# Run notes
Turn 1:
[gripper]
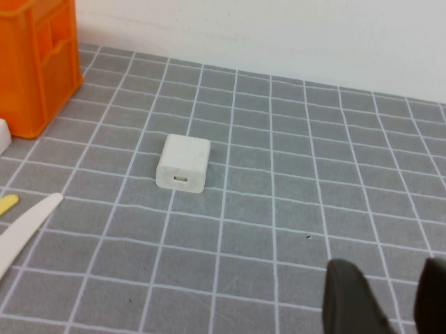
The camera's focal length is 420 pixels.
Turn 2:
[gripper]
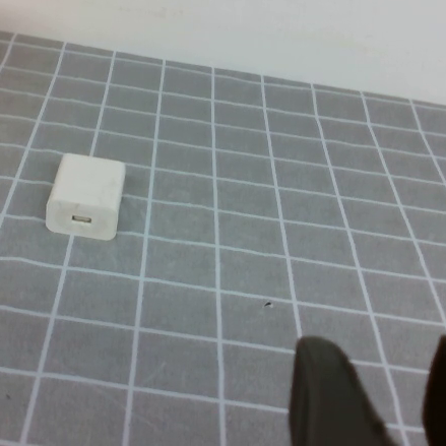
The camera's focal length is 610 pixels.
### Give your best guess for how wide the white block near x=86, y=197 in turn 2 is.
4.5cm

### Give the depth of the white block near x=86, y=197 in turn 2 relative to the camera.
38.9cm

